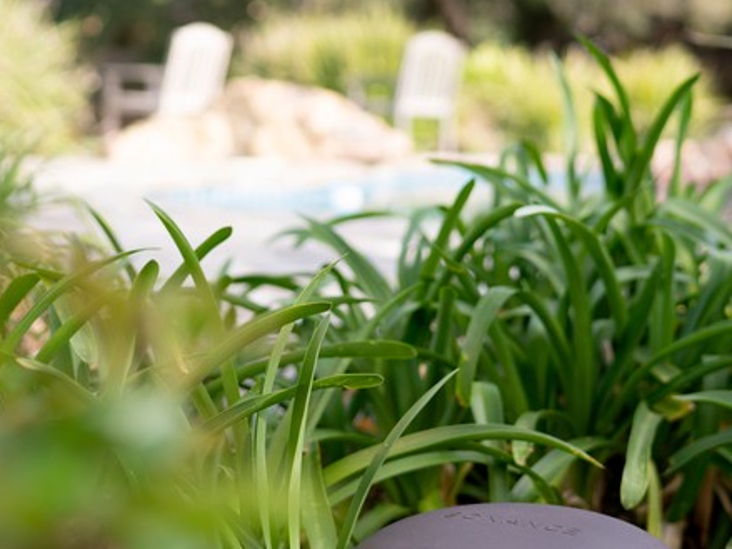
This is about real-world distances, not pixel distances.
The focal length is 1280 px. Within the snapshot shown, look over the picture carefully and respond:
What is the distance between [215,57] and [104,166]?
10.2ft

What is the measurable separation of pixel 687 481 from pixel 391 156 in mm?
8665

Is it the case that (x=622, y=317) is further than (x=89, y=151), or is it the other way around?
(x=89, y=151)

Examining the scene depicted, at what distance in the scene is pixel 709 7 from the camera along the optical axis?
17082mm

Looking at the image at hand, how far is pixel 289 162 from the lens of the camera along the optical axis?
33.7 ft

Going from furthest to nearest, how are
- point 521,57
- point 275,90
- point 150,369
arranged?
point 521,57 → point 275,90 → point 150,369

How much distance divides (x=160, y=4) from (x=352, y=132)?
9259 mm

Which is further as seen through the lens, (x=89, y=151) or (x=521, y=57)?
(x=521, y=57)

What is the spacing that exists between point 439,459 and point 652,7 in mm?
16755

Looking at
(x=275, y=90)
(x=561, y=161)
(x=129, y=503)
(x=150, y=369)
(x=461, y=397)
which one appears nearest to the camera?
(x=129, y=503)

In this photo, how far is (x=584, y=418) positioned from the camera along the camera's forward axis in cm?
183

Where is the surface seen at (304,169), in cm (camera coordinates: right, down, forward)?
(-46, -79, 969)

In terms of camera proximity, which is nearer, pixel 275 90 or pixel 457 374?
pixel 457 374

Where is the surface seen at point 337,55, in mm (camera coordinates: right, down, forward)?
(-291, -2253, 13291)

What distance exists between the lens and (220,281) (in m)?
1.80

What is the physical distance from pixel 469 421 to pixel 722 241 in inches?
21.9

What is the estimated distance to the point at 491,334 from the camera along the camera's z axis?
6.08ft

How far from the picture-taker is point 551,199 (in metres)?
2.13

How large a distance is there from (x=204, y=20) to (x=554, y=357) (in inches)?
699

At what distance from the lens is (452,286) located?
5.90 feet

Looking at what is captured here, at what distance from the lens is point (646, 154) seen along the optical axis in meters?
2.07

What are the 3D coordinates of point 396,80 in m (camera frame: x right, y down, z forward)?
(0.31, -1.96, 13.07)

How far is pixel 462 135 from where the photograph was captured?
12.6 meters
